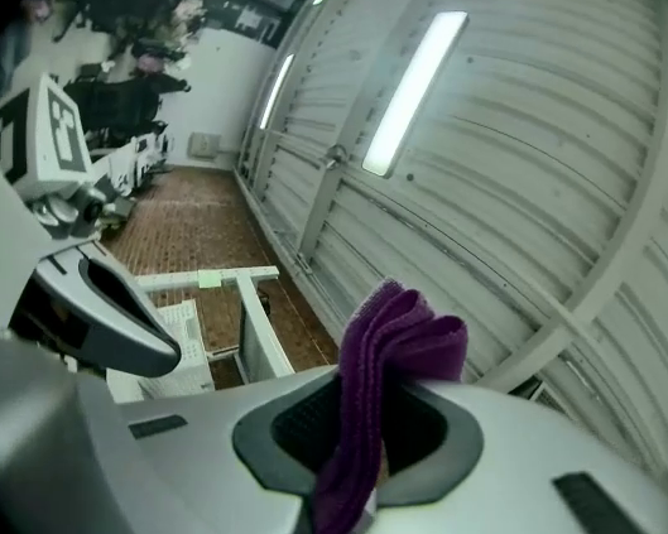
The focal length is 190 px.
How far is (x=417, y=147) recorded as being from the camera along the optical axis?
1.165 m

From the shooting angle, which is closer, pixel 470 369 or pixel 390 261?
pixel 470 369

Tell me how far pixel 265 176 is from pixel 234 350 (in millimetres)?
3225

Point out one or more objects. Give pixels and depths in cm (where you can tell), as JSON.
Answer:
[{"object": "ribbed ceiling", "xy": [560, 145]}, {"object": "purple cloth", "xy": [381, 371], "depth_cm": 8.1}, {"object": "long lamp", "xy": [413, 75]}]

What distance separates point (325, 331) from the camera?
1492mm

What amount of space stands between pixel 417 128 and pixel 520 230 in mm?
1009

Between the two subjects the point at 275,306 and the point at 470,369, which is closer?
the point at 470,369

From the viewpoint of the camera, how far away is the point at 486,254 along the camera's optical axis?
0.892 metres

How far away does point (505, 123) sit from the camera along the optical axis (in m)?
0.691

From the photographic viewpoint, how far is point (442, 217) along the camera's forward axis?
3.537 feet

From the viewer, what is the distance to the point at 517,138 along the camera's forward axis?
2.175 ft

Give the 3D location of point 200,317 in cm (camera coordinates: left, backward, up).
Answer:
(94.0, -119.0, -33.9)

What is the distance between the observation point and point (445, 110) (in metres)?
0.960

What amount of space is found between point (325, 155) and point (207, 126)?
3.621 meters

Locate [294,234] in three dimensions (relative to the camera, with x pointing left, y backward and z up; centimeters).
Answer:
(50.4, -243.2, 42.0)

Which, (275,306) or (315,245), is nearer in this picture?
(275,306)

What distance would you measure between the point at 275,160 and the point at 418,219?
2.851m

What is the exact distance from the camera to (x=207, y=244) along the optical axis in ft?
5.986
